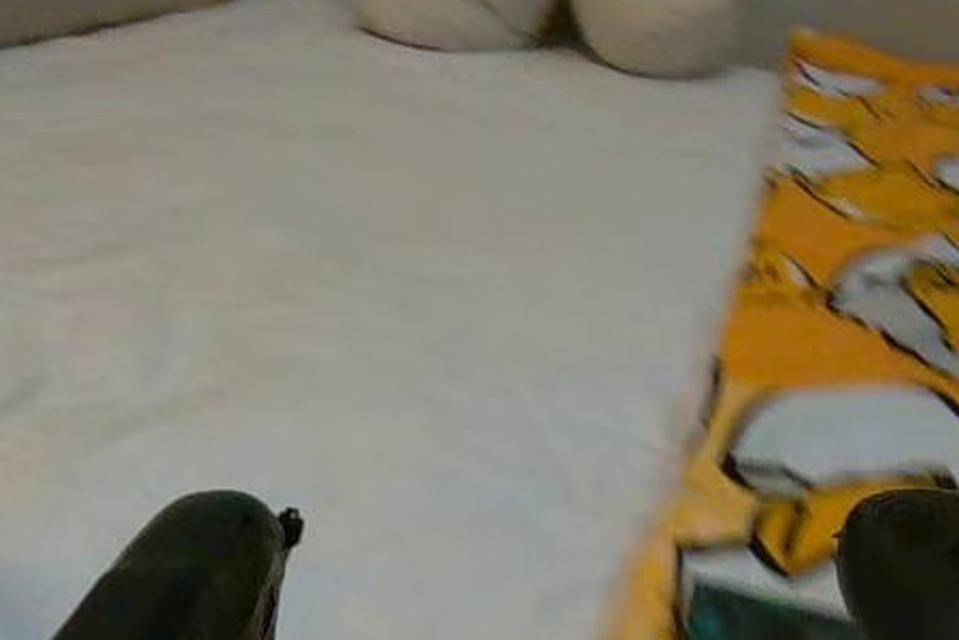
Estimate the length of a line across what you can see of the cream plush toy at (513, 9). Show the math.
True size ≈ 42.7 cm
Opposite edges: (356, 9), (734, 9)
Size in the image = 734 − 356 = 378 px
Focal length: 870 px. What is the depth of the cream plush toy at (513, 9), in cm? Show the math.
Distance from the camera = focal length × true size / size in the image = 870 × 42.7 / 378 = 98.3 cm
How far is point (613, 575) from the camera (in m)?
0.335
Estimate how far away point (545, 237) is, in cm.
59.2
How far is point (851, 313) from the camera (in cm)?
49.8
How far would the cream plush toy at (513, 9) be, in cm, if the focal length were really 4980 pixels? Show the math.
Distance from the camera = focal length × true size / size in the image = 4980 × 42.7 / 378 = 562.6 cm
